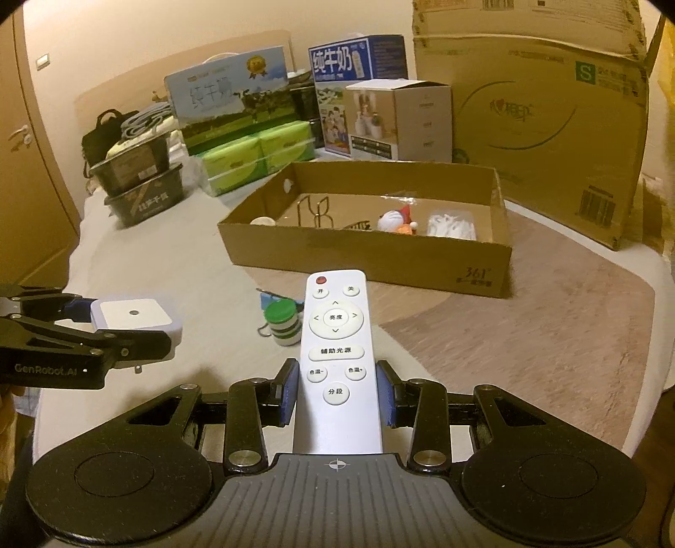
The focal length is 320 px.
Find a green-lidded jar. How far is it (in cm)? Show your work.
Location: (282, 316)
Edges: (277, 300), (290, 345)
Span in pixels = sqrt((290 - 277)**2 + (345 - 300)**2) = 47 px
Real span ~ 4.4 cm
Distance from the camera = focal length * real span / span in pixels = 320 * 4.4 / 47 = 30.0 cm
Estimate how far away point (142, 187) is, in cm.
57.6
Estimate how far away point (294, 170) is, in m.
0.52
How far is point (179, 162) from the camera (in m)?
0.65
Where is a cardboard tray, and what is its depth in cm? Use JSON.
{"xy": [418, 261], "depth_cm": 30.7}
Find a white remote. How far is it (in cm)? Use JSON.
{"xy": [338, 408], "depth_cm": 12.2}
